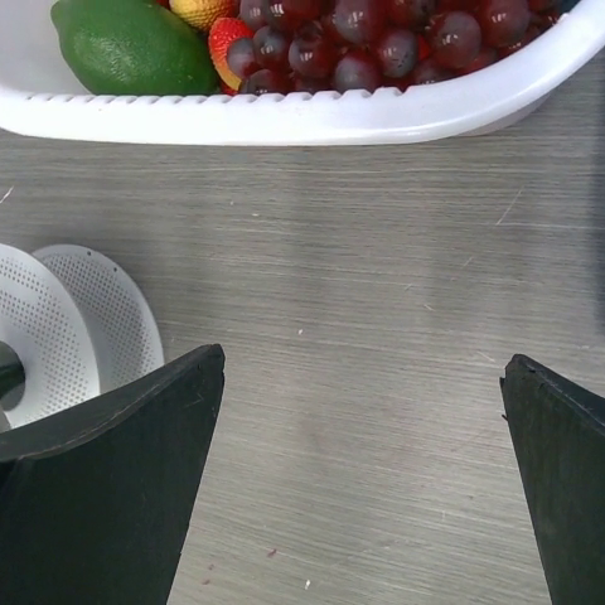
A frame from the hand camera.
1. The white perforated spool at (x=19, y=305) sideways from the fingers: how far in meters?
Left by 0.248 meters.
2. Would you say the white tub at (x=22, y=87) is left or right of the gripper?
Left.
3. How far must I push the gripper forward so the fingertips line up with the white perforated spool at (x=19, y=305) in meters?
0.138 meters.
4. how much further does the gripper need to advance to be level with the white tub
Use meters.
0.157 meters.
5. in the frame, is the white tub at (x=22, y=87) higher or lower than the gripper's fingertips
Higher.
